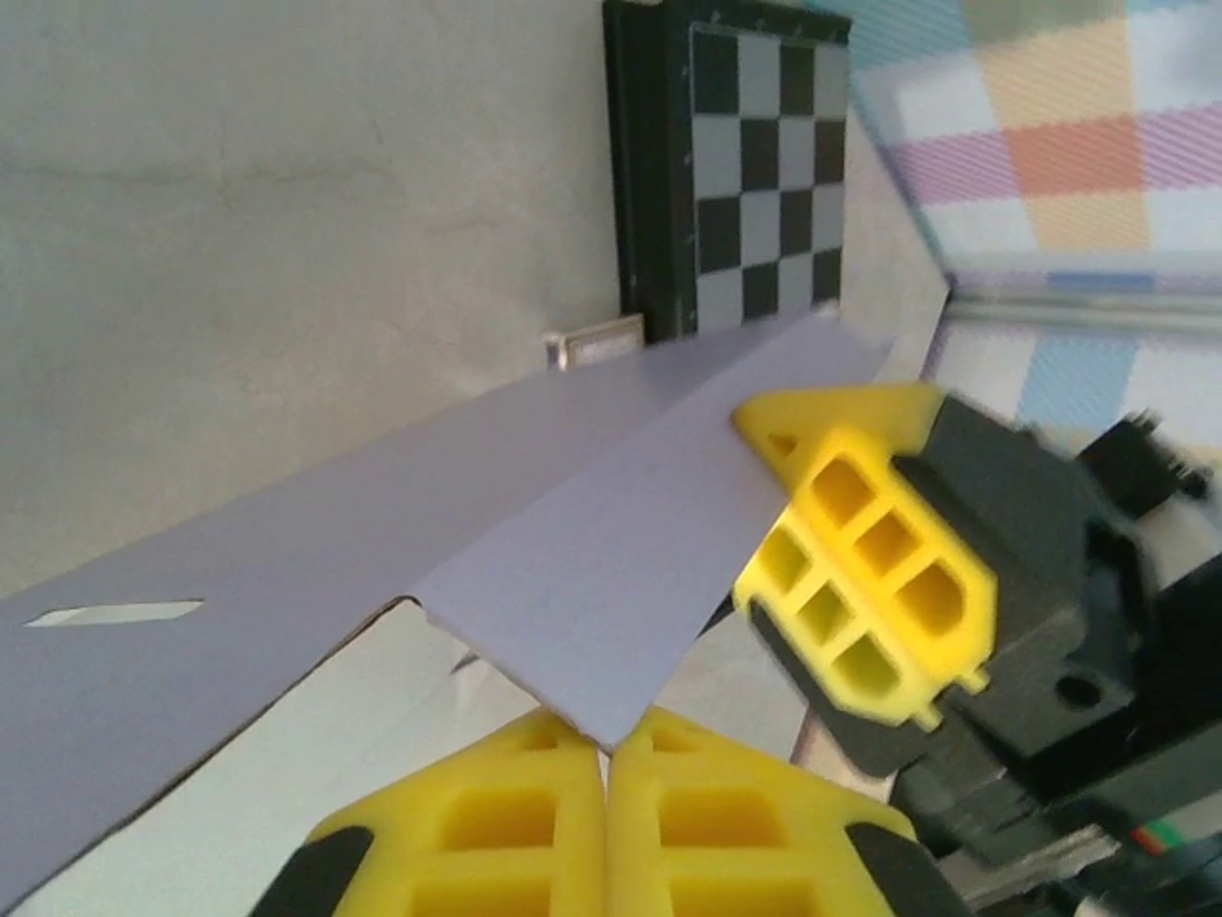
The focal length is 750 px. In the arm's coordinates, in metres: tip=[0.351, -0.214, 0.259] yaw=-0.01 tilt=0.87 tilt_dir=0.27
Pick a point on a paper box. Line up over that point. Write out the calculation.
Paper box: at (575, 554)
Where the gripper would land: (60, 460)
Offset right in the image ≈ 0.011 m
Offset up in the image ≈ 0.018 m (as if seen from straight overhead; perspective puts the point's pixel below the landing spot)
Image right, in the arm's axes = (cos(yaw), sin(yaw)) = (cos(-0.01), sin(-0.01)) = (1.000, -0.010)
Image up, in the arm's axes = (-sin(yaw), cos(yaw)) = (0.010, 1.000)
Move = offset right * image right + offset up * image up = 0.011 * (1.000, -0.010) + 0.018 * (0.010, 1.000) = (0.011, 0.018) m
Goal = tip + move = (0.351, -0.214) + (0.011, 0.018) = (0.362, -0.196) m
Distance to move = sqrt(0.011^2 + 0.018^2) = 0.021 m
Lined up before the move (within 0.02 m)? 0.021 >= 0.02, so no
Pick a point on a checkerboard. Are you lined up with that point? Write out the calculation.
Checkerboard: at (755, 155)
Where the gripper would land: (60, 460)
Offset right in the image ≈ 0.332 m
Offset up in the image ≈ 0.122 m
Image right, in the arm's axes = (cos(yaw), sin(yaw)) = (cos(-0.01), sin(-0.01)) = (1.000, -0.010)
Image up, in the arm's axes = (-sin(yaw), cos(yaw)) = (0.010, 1.000)
Move = offset right * image right + offset up * image up = 0.332 * (1.000, -0.010) + 0.122 * (0.010, 1.000) = (0.333, 0.119) m
Goal = tip + move = (0.351, -0.214) + (0.333, 0.119) = (0.684, -0.095) m
Distance to move = sqrt(0.333^2 + 0.119^2) = 0.354 m
Lined up (within 0.02 m)? 0.354 >= 0.02, so no
